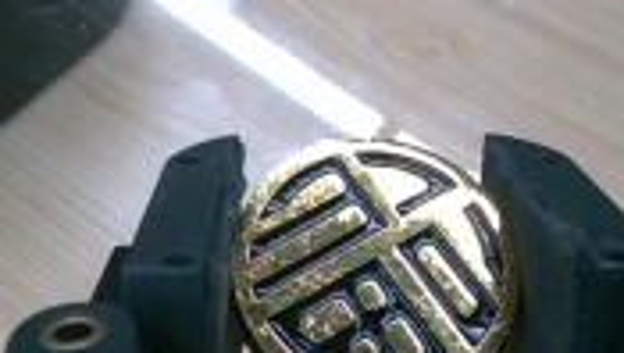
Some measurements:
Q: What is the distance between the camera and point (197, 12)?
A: about 0.278 m
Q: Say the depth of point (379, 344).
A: about 0.087 m
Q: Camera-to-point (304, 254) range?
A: about 0.092 m
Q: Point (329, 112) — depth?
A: about 0.255 m
